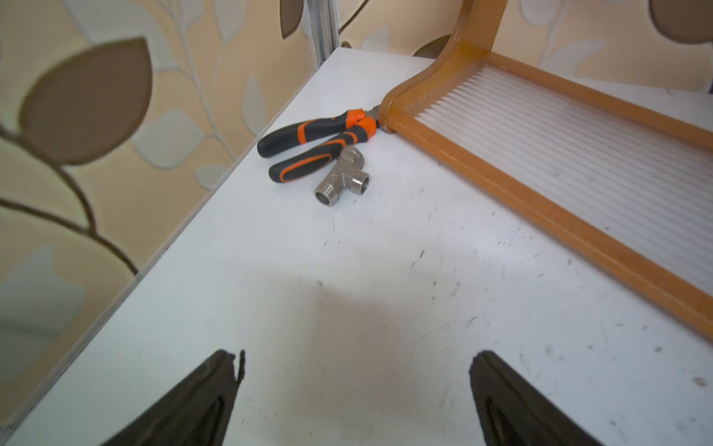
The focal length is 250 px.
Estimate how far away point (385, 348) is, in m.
0.162
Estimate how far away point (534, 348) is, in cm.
15.6
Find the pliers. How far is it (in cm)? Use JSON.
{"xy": [357, 123], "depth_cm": 26.3}
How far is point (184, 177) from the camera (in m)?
0.262
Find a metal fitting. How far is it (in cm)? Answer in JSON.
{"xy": [345, 175], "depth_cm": 22.2}
